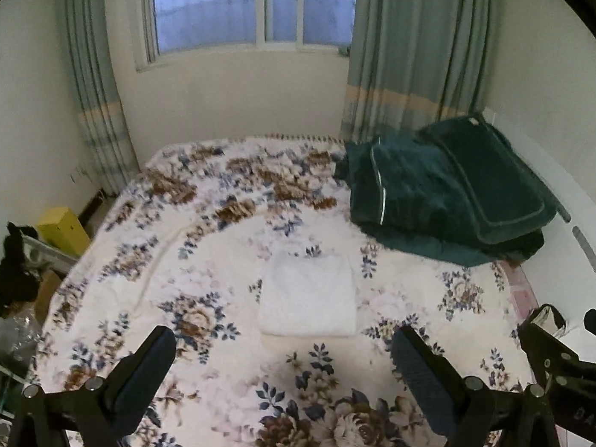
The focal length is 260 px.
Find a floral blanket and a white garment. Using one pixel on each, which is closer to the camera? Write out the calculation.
Floral blanket: pixel (253, 424), depth ≈ 46.0 cm
White garment: pixel (307, 297), depth ≈ 67.9 cm
Comparison: 46.0 < 67.9
Closer: floral blanket
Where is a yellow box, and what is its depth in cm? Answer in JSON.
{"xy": [59, 225], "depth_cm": 114.0}
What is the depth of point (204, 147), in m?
1.26
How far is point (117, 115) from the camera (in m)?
1.35
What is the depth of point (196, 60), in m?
1.23
